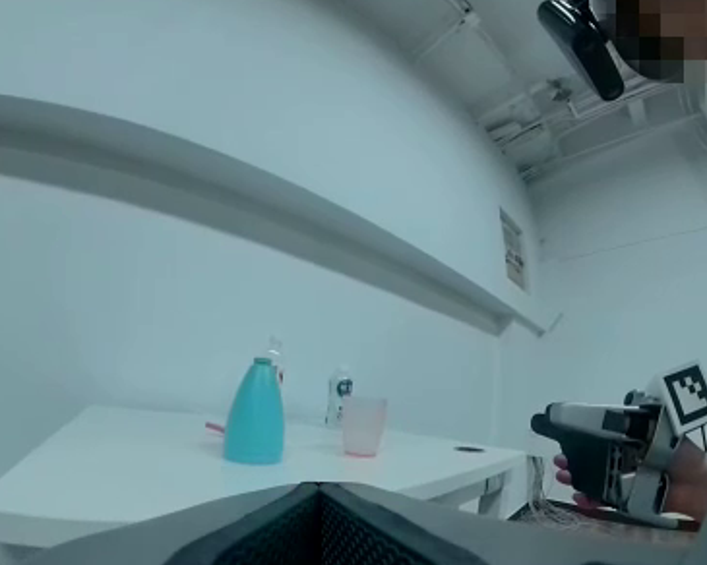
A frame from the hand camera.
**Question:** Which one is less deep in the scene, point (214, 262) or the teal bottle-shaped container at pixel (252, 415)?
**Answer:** The teal bottle-shaped container at pixel (252, 415) sits closer.

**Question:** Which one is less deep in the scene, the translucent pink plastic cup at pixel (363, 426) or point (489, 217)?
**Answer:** The translucent pink plastic cup at pixel (363, 426) sits closer.

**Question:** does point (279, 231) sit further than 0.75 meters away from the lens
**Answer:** Yep.

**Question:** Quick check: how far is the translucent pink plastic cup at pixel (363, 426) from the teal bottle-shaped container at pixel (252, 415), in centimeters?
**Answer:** 18.9 centimeters or so.

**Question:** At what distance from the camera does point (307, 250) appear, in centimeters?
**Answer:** Estimated at 109.3 centimeters.

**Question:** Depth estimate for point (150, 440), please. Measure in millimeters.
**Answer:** I'd say 328 millimeters.

